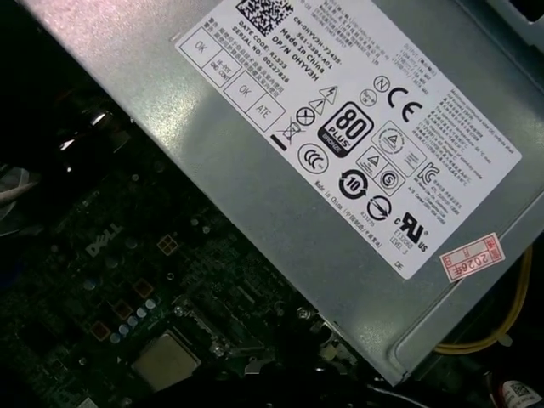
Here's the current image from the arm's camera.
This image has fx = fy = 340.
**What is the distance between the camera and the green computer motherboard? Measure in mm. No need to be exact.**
210mm.

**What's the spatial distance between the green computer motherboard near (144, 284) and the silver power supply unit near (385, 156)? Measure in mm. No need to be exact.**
179mm.

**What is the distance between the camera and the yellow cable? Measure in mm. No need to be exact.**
154mm.

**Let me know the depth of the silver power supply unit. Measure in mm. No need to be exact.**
80mm.

